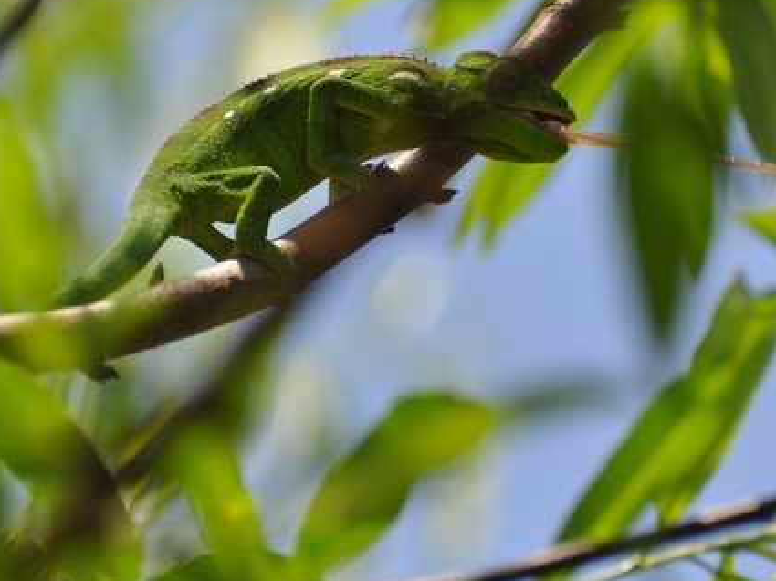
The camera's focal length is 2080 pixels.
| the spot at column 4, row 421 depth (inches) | 13 |
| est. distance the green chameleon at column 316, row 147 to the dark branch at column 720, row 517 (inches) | 5 |
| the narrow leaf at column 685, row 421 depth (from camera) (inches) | 18 |
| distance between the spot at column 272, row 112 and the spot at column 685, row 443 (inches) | 5 |
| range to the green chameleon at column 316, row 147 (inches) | 19 |
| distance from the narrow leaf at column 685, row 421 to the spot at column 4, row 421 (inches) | 7 |
